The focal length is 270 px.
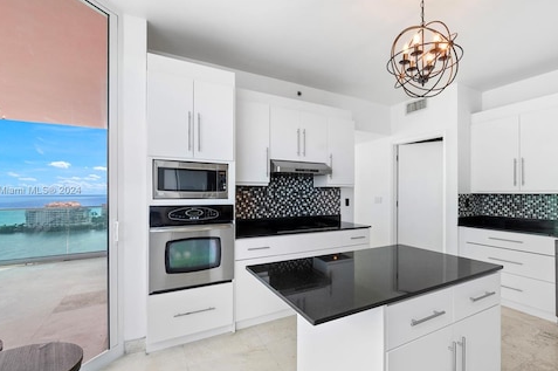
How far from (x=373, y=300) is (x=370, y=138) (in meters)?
4.16

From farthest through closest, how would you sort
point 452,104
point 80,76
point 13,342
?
point 452,104
point 80,76
point 13,342

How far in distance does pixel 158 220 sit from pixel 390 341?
75.7 inches

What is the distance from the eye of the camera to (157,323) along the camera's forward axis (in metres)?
2.25

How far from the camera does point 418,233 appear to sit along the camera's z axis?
400cm

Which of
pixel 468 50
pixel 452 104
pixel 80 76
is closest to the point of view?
pixel 80 76

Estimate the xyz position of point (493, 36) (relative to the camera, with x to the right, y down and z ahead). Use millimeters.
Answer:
(1975, -1358, 2302)

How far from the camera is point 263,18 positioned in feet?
7.42

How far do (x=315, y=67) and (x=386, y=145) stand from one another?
6.74 feet

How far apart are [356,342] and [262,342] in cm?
147

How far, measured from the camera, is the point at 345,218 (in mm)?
3667

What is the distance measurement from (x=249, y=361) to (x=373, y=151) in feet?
12.7

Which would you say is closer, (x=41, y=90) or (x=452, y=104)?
(x=41, y=90)

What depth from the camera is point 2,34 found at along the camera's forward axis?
1648 millimetres

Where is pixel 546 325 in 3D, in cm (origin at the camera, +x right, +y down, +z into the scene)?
(259, 136, 230)

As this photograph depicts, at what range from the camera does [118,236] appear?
2234mm

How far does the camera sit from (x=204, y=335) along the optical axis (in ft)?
7.95

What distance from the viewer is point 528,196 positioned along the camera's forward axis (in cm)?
300

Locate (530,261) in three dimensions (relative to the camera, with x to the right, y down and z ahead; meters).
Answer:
(2.62, 0.79, 2.51)

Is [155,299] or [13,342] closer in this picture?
[13,342]

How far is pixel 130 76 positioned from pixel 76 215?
115 centimetres

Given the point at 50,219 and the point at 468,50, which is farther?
the point at 468,50

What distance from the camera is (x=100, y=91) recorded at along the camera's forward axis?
2179 millimetres
